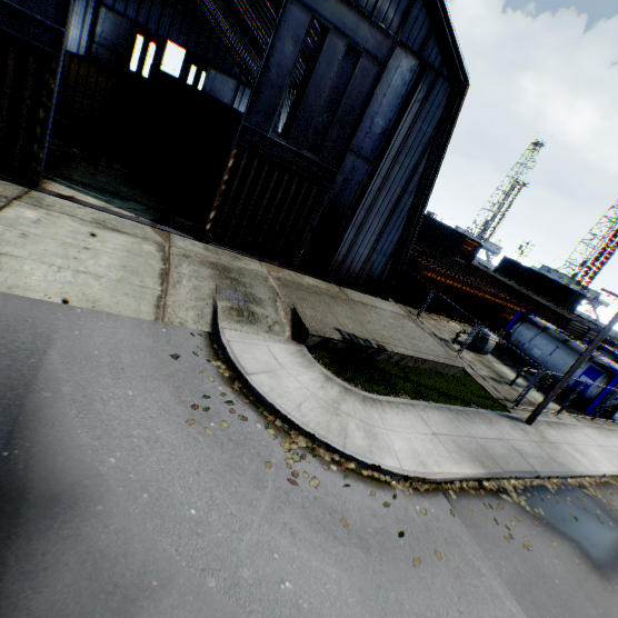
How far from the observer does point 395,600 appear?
5968 mm

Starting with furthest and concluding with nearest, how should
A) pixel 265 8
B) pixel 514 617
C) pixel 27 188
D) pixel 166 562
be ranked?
pixel 265 8 → pixel 27 188 → pixel 514 617 → pixel 166 562

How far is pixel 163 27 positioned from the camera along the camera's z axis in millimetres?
47034

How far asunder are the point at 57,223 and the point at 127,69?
165 ft

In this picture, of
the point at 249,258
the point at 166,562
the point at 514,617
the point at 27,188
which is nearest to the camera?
the point at 166,562

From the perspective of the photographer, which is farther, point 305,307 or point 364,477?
point 305,307

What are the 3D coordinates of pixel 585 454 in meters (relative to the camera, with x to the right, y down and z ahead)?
(11.50, 6.03, 14.51)

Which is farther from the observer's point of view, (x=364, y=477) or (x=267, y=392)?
(x=267, y=392)

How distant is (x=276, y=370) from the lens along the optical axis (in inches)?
398

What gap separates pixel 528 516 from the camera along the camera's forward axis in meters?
9.53

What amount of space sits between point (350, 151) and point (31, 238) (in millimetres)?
12194

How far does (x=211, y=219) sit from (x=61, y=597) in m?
13.1

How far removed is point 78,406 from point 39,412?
57 cm

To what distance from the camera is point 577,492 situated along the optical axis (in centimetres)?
1179

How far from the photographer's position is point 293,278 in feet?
54.3

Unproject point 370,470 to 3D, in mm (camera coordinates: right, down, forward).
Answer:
(1466, 3806, 8393)

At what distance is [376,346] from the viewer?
535 inches

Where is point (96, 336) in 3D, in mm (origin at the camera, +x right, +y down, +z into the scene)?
(-4973, 634, 8515)

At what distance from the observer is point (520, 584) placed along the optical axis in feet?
24.2

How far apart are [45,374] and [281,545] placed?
5.41 meters

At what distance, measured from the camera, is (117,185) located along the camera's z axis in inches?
684

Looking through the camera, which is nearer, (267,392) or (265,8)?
(267,392)

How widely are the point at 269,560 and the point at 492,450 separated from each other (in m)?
8.75
